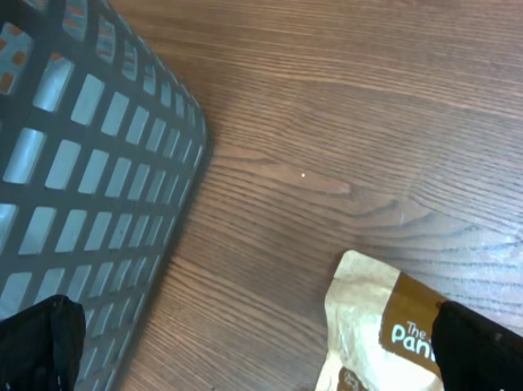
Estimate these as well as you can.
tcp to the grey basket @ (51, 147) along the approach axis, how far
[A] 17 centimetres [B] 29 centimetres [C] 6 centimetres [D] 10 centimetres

[D]

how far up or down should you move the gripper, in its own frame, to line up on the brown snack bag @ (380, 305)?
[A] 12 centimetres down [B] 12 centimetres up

[A]

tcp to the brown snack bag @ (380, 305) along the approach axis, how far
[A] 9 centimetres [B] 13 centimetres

[B]

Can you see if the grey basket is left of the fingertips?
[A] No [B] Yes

[B]

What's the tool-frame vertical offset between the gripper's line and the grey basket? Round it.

1 centimetre up.

